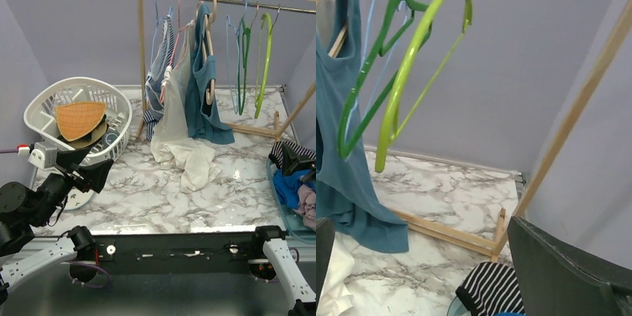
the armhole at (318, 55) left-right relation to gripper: left
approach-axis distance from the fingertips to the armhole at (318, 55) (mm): 320
